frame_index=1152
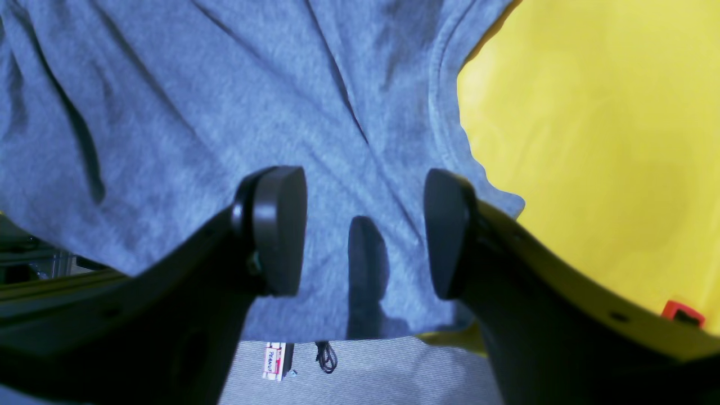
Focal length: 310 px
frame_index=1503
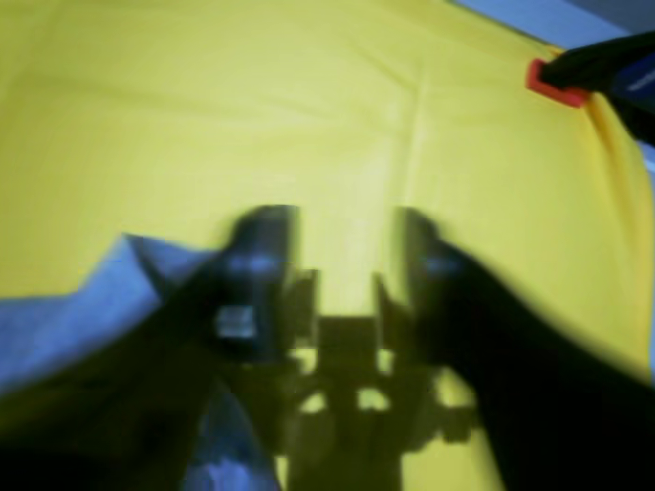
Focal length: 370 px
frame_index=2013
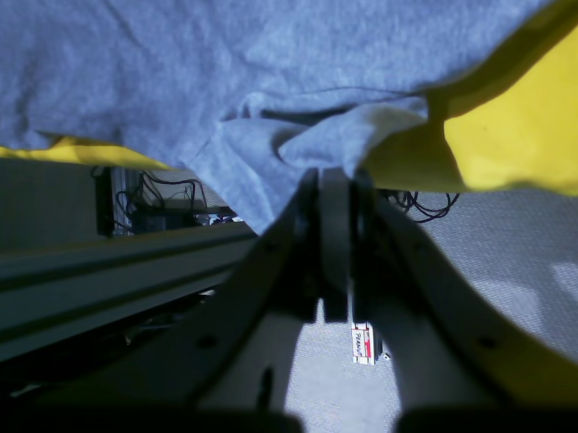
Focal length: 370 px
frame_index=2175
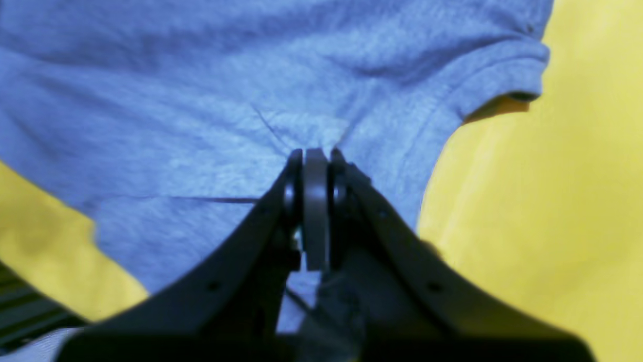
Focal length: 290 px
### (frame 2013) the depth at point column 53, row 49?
31.5 cm

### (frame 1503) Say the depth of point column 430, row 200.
27.7 cm

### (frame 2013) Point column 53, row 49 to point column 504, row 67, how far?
33.0 cm

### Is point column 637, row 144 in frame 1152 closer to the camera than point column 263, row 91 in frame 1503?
Yes

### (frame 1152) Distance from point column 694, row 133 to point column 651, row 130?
2.3 cm

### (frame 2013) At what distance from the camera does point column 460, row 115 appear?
18.9 cm

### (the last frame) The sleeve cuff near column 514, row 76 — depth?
15.4 cm

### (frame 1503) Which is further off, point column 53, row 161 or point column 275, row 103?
Point column 275, row 103

